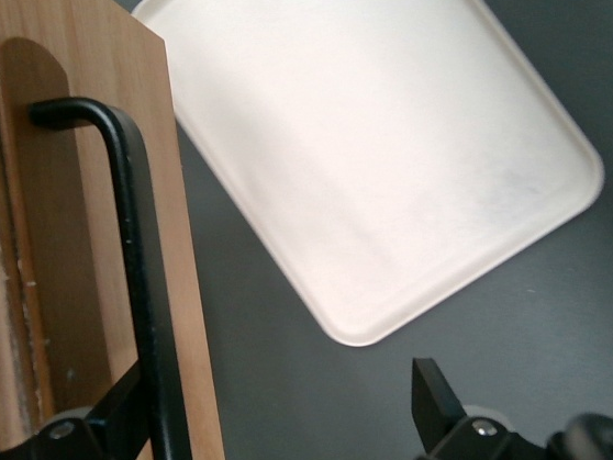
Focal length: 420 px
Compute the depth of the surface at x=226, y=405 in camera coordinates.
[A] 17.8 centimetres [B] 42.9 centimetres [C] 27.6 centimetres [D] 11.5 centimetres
B
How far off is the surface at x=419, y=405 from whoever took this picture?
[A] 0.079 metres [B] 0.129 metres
B
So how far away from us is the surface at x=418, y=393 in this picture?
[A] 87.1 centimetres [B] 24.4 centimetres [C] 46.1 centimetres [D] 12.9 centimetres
D
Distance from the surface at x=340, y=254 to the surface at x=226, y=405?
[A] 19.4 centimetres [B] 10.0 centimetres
A
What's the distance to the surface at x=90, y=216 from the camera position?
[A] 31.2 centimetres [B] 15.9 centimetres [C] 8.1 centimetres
B
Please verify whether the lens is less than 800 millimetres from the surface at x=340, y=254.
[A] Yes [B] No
A
